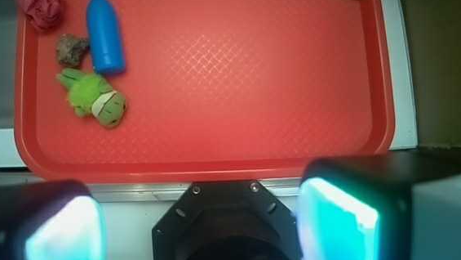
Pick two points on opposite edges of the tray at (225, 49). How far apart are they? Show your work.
Real span ≈ 41.3 cm
Opposite edges: (17, 50), (386, 44)
Span in pixels = √((386 - 17)² + (50 - 44)²) = 369 px
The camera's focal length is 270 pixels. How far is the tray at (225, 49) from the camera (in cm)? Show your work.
Distance = focal length × real span / span in pixels = 270 × 41.3 / 369 = 30.2 cm
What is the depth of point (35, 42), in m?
0.296
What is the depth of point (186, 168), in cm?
28.5
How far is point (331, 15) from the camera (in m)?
0.308
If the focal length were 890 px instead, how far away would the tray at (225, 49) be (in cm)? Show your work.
Distance = focal length × real span / span in pixels = 890 × 41.3 / 369 = 99.6 cm
